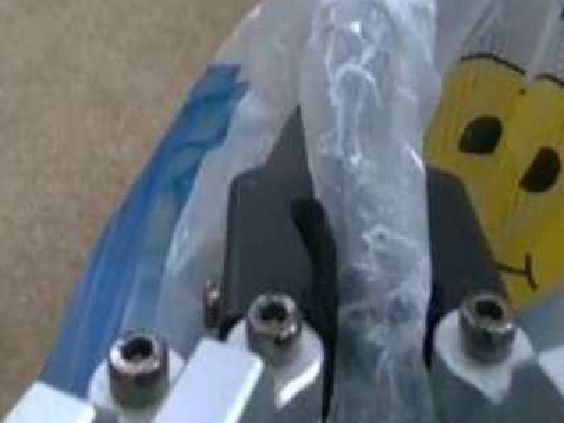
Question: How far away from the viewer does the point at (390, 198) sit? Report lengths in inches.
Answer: 4.1 in

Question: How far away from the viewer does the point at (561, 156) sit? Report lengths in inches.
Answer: 8.5 in

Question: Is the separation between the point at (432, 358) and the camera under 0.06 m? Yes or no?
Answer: No

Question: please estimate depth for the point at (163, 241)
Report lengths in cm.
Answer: 14.0 cm

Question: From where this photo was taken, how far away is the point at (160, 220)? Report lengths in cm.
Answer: 14.4 cm

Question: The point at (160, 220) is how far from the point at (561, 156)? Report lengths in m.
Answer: 0.138 m

